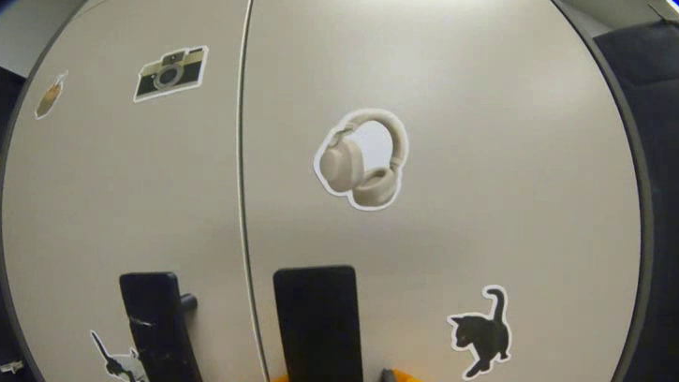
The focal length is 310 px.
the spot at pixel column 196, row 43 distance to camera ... 7 inches
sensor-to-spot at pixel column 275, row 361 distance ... 5 inches
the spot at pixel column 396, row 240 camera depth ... 6 inches
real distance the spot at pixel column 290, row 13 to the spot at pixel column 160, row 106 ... 4 inches
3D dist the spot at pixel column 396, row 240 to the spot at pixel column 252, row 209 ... 3 inches
